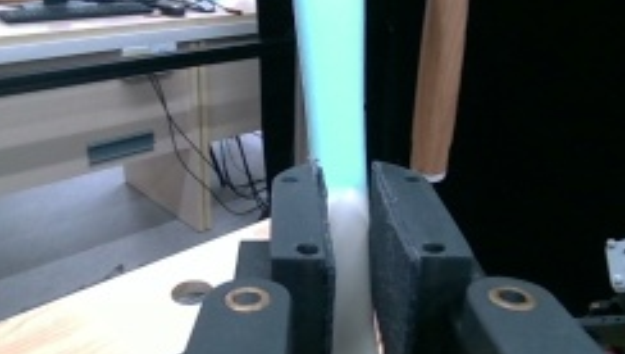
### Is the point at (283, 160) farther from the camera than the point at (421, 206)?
yes

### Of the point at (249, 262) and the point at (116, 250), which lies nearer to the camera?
the point at (249, 262)

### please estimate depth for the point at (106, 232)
1.90 metres

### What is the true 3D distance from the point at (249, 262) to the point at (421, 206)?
0.03 metres

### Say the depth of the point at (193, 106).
1.76 metres

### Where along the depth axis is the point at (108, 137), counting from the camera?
1.60 metres

